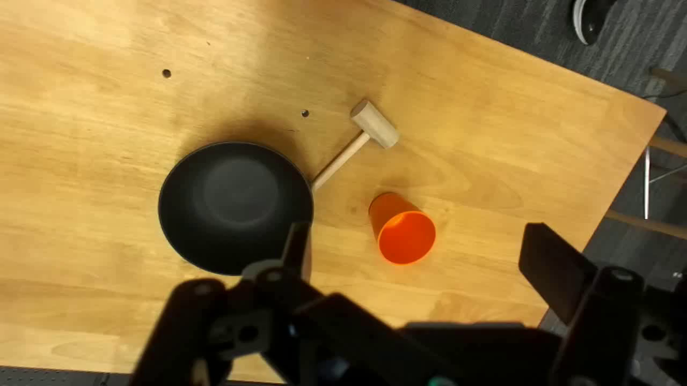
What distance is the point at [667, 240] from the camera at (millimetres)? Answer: 1787
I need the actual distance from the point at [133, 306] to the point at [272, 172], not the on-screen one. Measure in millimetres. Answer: 279
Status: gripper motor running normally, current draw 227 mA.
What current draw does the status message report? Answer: 227 mA
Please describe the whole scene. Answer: A light wooden table holds a round black pan or bowl, a small wooden mallet and an orange cup. Dark gripper parts reach in along the bottom of the view. Beyond the table's edge there is a dark grey floor, with part of a black and white shoe at the top.
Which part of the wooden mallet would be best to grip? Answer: Its thin handle
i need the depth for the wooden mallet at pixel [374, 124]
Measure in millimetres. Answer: 479
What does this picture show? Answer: It shows a few household items on a wooden tabletop, seen from above with a dark gripper in the foreground.
